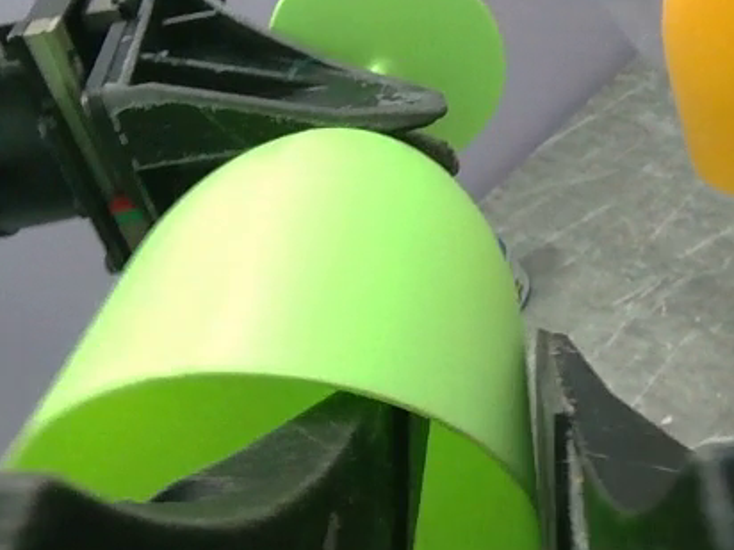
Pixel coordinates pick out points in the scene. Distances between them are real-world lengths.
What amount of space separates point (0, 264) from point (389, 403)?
0.57m

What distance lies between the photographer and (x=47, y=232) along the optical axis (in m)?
0.61

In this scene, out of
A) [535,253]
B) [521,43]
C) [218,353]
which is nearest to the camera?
[218,353]

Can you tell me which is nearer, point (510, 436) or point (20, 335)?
point (510, 436)

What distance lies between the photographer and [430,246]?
140mm

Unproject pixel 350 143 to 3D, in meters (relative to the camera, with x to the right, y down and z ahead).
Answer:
(-0.003, -0.027, 0.160)

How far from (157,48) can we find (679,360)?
348mm

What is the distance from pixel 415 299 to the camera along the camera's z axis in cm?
12.6

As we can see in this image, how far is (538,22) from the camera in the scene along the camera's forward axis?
66.8cm

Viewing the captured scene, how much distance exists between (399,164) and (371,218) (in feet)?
0.07

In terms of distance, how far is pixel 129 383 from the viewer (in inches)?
4.47

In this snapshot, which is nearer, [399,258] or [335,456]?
[335,456]

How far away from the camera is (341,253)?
13.0 centimetres

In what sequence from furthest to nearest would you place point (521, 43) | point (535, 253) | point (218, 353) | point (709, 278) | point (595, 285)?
1. point (521, 43)
2. point (535, 253)
3. point (595, 285)
4. point (709, 278)
5. point (218, 353)

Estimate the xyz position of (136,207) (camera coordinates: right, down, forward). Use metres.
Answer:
(-0.058, -0.017, 0.212)

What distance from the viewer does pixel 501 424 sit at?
0.12m

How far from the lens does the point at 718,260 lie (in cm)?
47.4

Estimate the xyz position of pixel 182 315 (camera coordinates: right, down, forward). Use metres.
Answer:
(-0.026, 0.006, 0.121)

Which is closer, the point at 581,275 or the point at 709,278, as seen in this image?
the point at 709,278

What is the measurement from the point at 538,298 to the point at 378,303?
1.504 ft

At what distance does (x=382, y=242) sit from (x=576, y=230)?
0.48 metres

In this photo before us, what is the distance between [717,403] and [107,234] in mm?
339

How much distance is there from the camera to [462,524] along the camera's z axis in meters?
0.15
